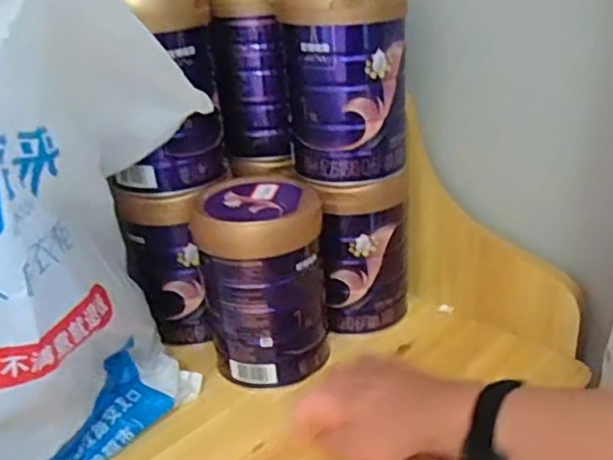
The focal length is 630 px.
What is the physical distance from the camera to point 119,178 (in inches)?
26.51

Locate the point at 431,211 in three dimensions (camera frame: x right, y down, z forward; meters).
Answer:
(0.155, -0.023, 0.769)

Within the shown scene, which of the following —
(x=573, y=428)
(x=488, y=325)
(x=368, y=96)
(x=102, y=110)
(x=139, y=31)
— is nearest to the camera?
(x=573, y=428)

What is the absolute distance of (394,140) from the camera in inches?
26.31

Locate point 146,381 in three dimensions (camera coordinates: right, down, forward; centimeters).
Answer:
(-15.9, 15.2, 64.3)

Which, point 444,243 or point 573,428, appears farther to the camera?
point 444,243

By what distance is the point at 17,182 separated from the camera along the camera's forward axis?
0.46 m

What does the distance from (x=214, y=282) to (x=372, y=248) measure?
0.17 m

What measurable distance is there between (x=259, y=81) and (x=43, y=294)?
0.36 meters

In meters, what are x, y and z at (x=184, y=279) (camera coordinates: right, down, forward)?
(-0.133, 0.055, 0.711)

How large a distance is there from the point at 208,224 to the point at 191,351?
200 millimetres

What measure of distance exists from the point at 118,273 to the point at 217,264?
8.9 centimetres

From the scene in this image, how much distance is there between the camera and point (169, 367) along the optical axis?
0.67 metres

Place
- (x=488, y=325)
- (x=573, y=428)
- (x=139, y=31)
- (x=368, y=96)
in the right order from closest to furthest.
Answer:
(x=573, y=428), (x=139, y=31), (x=368, y=96), (x=488, y=325)

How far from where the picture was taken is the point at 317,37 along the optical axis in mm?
608

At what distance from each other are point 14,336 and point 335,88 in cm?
35.6

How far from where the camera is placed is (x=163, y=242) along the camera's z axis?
699 mm

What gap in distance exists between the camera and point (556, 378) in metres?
0.66

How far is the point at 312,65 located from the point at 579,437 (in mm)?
409

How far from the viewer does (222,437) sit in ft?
1.99

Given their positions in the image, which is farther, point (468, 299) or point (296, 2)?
point (468, 299)

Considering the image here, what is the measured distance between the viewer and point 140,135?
0.59 m
